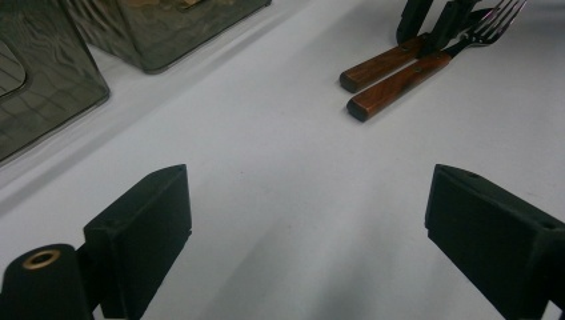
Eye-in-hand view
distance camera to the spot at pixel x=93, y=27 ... 202 millimeters
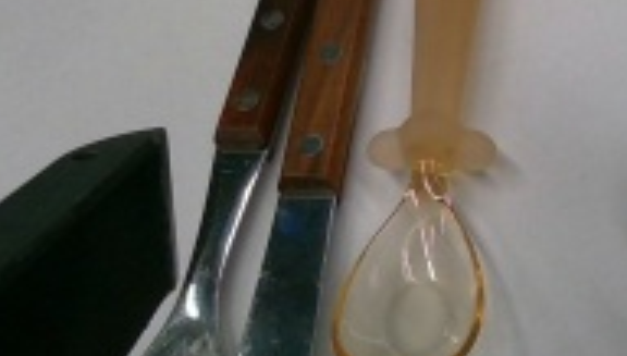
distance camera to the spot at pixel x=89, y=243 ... 75 millimeters
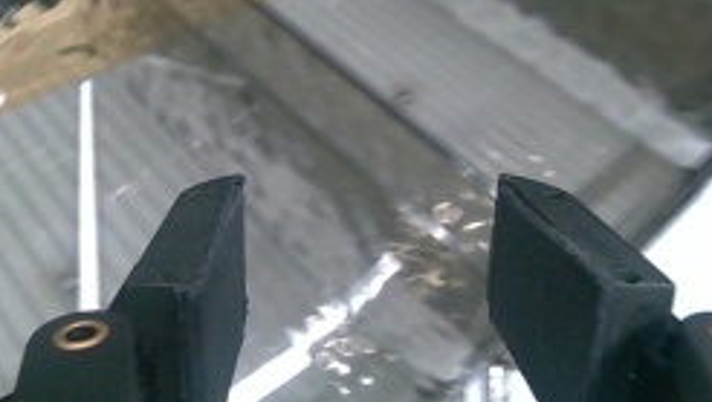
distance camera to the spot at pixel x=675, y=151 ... 315 millimeters
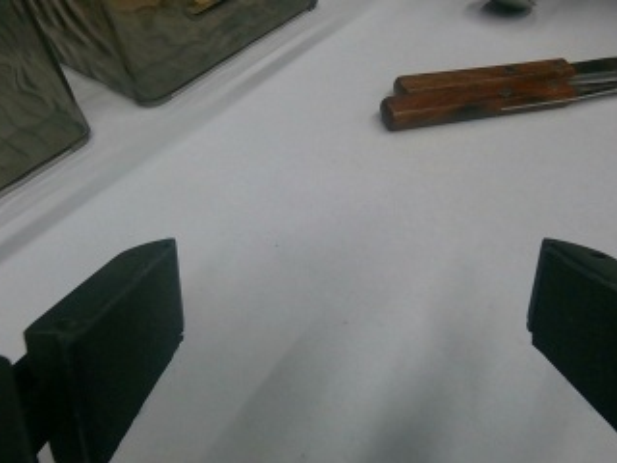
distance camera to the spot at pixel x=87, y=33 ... 195 millimeters
